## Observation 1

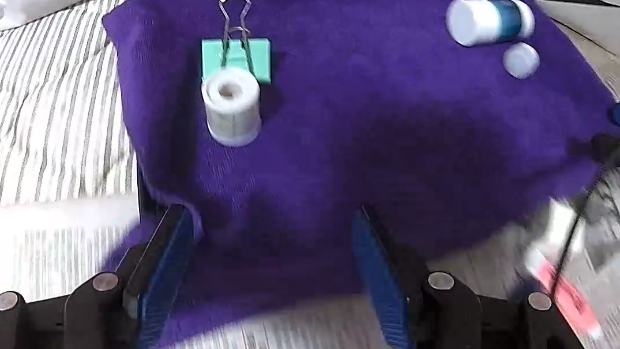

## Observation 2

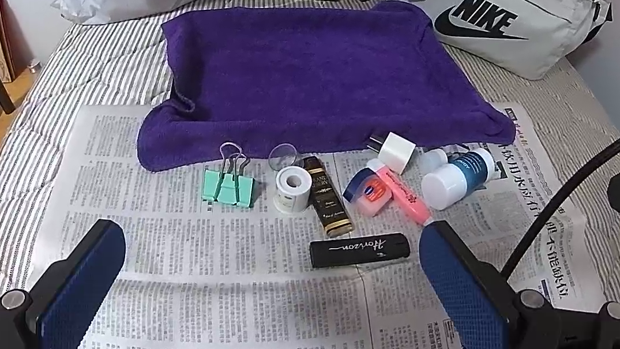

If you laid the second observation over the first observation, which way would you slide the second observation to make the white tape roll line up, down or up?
Up
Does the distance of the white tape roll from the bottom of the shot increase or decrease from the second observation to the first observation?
Increase
